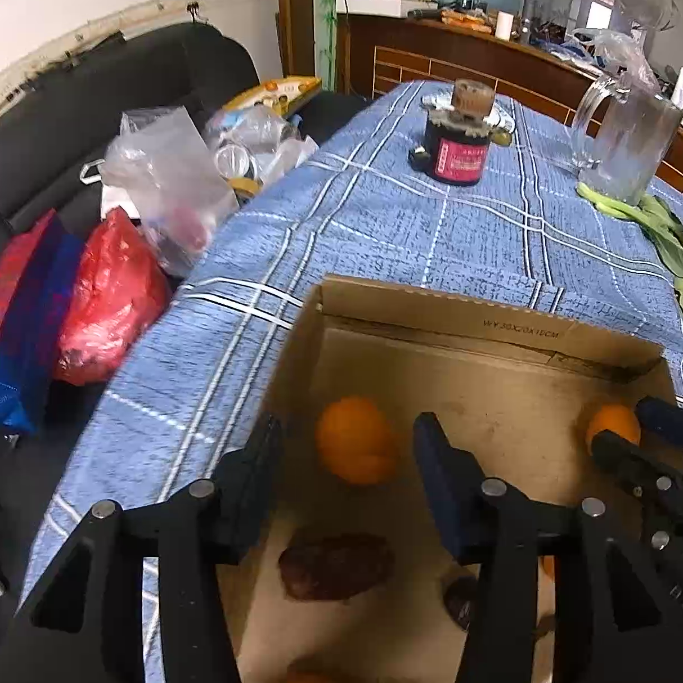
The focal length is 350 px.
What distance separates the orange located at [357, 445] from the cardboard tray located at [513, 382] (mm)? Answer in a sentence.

The estimated distance from the cardboard tray located at [513, 382] to the orange located at [357, 445] is 98 mm.

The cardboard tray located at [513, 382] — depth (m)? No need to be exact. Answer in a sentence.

The cardboard tray located at [513, 382] appears at a camera distance of 0.17 m.

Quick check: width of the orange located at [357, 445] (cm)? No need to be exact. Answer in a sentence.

In reality, the orange located at [357, 445] is 3 cm wide.

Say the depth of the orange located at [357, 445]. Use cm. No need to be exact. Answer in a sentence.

From the lens, the orange located at [357, 445] is about 12 cm away.

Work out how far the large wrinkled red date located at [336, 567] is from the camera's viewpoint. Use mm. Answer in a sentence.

Along the camera's viewing axis, the large wrinkled red date located at [336, 567] is 103 mm out.

